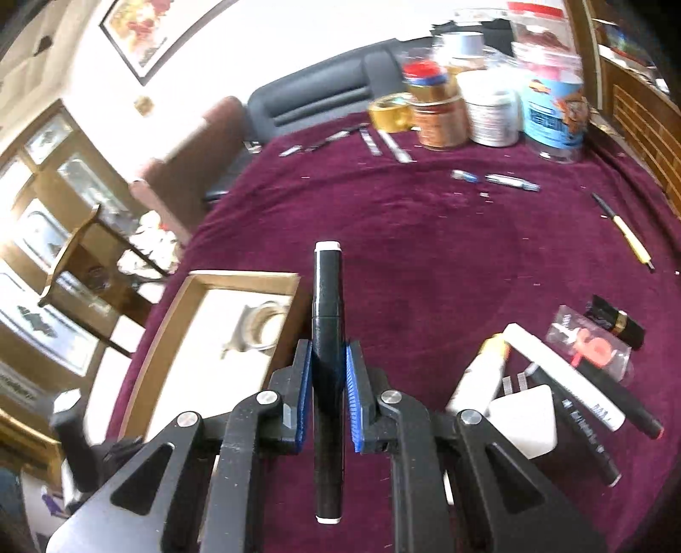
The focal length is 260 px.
Point (163, 329) is at a depth of 32 cm.
Of the maroon cloth located at (426, 238) and the black marker located at (326, 323), the camera is farther from the maroon cloth.
In terms of distance to the camera, between point (277, 117) and point (219, 209) the larger belongs to point (277, 117).
The distance from the camera to point (139, 429) is 26 cm.
Relative to the camera, point (349, 109) sits at a depth of 115 cm.
Depth comparison of point (334, 403) and point (261, 347): the farther is point (261, 347).
